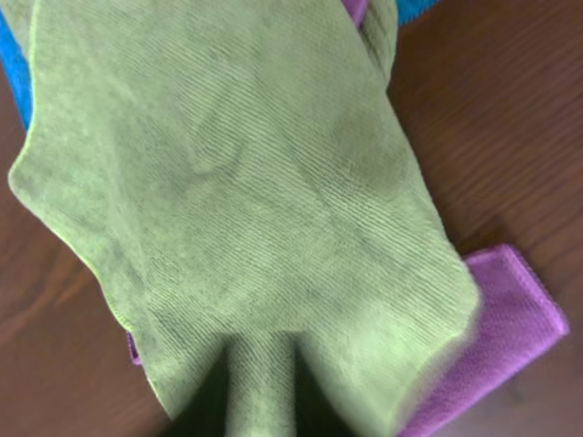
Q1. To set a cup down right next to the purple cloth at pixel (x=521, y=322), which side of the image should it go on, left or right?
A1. right

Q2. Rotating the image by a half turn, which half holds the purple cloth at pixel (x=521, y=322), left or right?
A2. left

